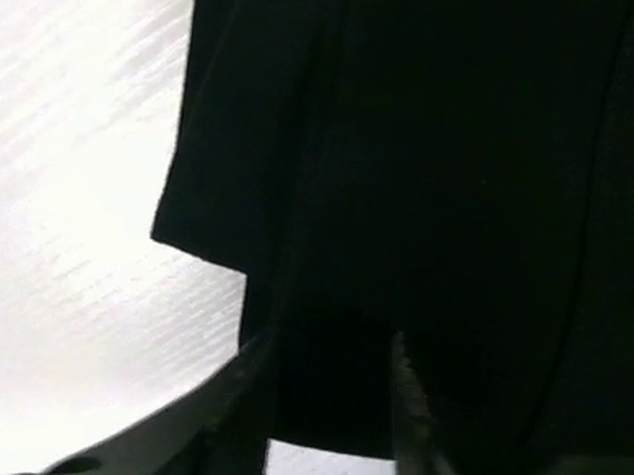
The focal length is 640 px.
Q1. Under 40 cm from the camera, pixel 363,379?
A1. Yes

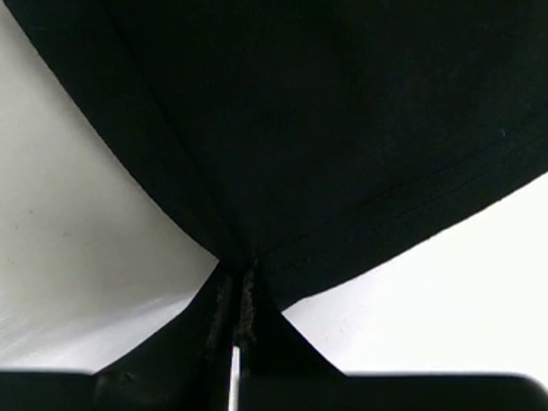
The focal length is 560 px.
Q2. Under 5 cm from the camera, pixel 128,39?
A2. No

